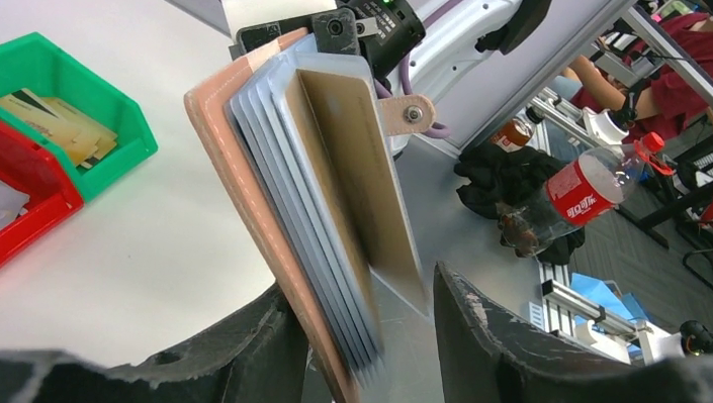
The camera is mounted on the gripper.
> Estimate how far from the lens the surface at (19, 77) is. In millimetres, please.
539
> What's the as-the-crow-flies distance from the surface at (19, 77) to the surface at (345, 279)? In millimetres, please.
609
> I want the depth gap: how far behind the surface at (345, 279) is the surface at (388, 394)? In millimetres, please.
468
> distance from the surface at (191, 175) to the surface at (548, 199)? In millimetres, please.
605
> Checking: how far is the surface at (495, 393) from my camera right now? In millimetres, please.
67
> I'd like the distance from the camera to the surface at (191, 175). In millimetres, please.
624
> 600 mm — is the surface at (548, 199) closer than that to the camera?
No
